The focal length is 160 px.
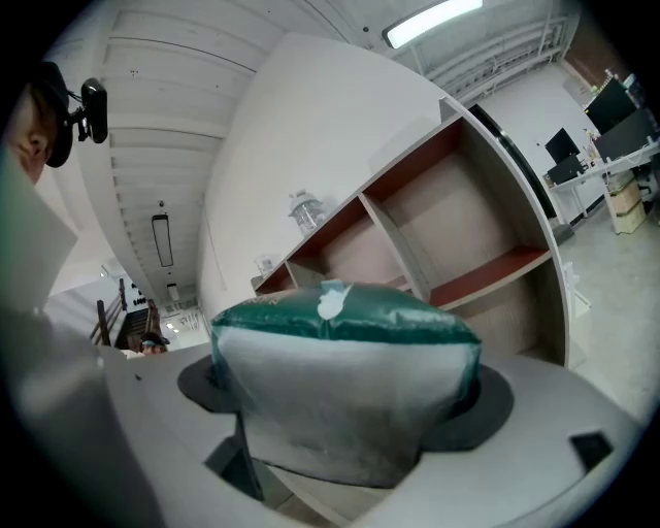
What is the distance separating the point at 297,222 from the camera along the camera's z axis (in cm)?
47.3

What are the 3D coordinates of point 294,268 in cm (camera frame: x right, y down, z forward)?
(-12.3, 1.8, 49.3)

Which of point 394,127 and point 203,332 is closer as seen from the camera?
point 394,127

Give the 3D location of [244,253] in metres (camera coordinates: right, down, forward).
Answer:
(-0.593, -0.067, 0.973)

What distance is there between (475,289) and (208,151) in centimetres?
225.6

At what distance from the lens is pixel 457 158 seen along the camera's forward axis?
26.8cm

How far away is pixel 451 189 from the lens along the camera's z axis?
0.30 metres

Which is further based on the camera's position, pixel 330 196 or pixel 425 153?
pixel 330 196

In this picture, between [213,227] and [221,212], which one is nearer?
[221,212]

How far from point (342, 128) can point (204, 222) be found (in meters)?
2.15

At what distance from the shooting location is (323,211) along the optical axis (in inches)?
18.22

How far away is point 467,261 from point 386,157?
336mm

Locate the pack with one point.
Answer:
(344,384)

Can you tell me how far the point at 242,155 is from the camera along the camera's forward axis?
85.9 cm

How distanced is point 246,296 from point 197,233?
207.1cm

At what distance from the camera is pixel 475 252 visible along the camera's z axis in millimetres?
287

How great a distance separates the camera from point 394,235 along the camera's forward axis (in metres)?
0.32

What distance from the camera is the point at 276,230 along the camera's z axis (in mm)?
710
